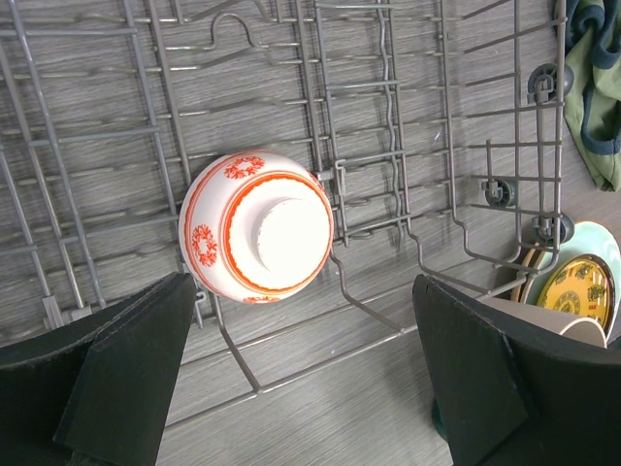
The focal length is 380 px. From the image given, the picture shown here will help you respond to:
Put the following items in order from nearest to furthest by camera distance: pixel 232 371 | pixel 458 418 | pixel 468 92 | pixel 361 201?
pixel 458 418, pixel 232 371, pixel 361 201, pixel 468 92

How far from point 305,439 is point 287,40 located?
0.336 meters

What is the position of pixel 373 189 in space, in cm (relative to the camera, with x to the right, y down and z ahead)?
(5.4, -4.0, 33.6)

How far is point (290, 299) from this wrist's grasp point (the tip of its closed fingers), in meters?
0.171

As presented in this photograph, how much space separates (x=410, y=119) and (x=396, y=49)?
6.0 cm

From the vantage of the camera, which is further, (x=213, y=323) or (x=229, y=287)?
(x=213, y=323)

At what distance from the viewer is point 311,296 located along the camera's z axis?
0.325m

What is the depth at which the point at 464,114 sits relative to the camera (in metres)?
0.369

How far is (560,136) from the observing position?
0.291 m

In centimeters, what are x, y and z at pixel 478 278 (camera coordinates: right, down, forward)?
(18.2, 4.7, 41.3)

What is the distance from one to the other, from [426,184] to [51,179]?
0.975ft

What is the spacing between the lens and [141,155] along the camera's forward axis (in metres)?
0.250

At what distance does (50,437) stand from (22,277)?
208 mm

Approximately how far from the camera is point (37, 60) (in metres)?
0.218

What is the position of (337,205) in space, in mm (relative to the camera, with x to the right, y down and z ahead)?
(22, -25, 320)

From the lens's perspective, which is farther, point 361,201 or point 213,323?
point 361,201

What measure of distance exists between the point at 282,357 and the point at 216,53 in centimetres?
24.0

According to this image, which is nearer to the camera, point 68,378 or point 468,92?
point 68,378

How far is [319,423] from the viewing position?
34.9 cm

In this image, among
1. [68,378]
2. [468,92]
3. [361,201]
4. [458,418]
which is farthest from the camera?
[468,92]

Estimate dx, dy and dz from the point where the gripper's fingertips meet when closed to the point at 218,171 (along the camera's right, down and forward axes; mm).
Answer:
(-56, -59, 97)

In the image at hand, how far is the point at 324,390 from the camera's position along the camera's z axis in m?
0.345

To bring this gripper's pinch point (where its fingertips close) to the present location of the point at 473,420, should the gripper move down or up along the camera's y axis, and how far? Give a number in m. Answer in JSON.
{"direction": "down", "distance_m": 0.029}

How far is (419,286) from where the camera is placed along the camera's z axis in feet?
0.468

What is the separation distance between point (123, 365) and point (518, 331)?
0.094 metres

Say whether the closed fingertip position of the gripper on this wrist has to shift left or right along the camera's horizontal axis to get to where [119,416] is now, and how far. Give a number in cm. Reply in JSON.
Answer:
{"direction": "left", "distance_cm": 4.2}

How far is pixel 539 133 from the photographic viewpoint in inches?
12.00
